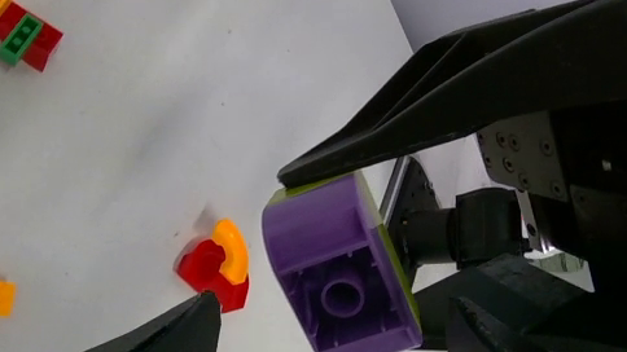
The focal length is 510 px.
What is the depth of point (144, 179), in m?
0.31
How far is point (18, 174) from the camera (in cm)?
24.9
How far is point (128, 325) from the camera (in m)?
0.29
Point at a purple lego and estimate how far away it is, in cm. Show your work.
Position in the image: (330, 256)
Opposite edges: (287, 295), (392, 254)
Size in pixels = √((392 − 287)² + (295 − 254)²) = 113 px
Real size ≈ 3.4 cm
Depth = focal length × real size ÷ size in pixels = 510 × 3.4 ÷ 113 = 15.3 cm
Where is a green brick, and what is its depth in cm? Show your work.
Position in the image: (13, 47)
Opposite edges: (4, 61), (34, 17)
Size in pixels = √((34 − 4)² + (61 − 17)²) = 53 px
Real size ≈ 2.6 cm
Depth = focal length × real size ÷ size in pixels = 510 × 2.6 ÷ 53 = 25.0 cm
